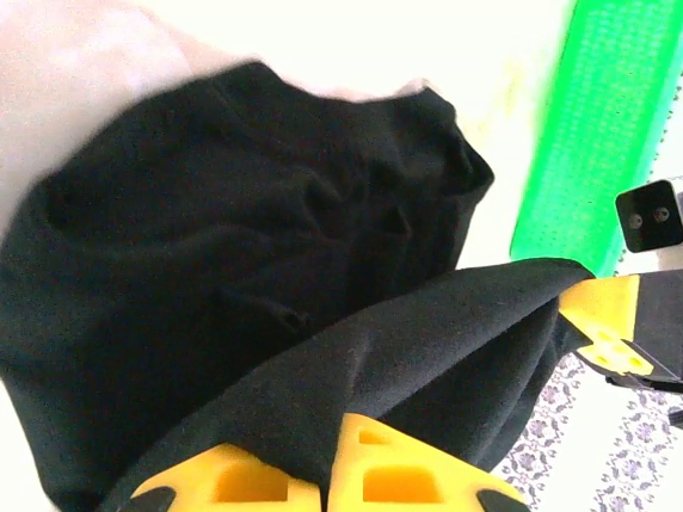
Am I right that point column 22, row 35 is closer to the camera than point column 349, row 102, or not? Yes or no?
yes
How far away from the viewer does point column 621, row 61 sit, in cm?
45
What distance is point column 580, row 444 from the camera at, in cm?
73
